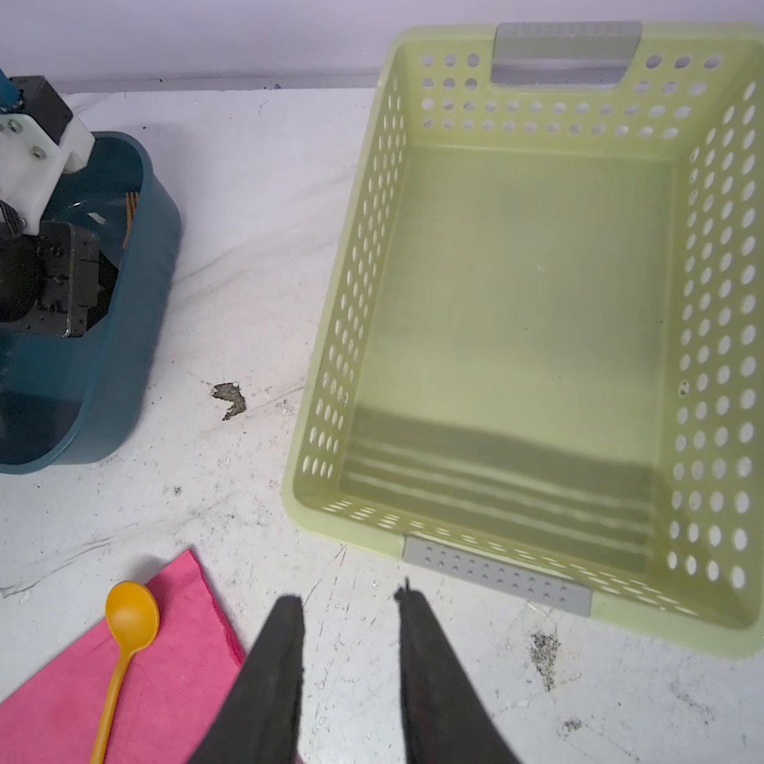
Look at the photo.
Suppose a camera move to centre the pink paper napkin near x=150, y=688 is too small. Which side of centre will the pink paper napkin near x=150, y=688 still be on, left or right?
left
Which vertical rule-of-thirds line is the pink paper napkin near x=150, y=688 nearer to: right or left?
left
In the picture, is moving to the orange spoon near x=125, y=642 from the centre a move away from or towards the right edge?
away from
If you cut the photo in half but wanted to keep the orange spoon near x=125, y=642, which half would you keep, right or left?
left
